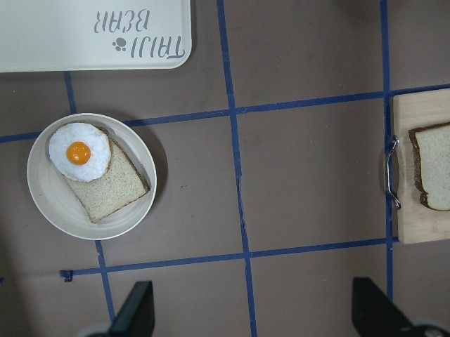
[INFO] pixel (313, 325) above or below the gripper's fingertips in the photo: below
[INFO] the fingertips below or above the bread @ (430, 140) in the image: below
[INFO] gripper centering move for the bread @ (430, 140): 11.4 in to the right and 2.5 in up
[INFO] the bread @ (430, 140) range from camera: 19.0 in
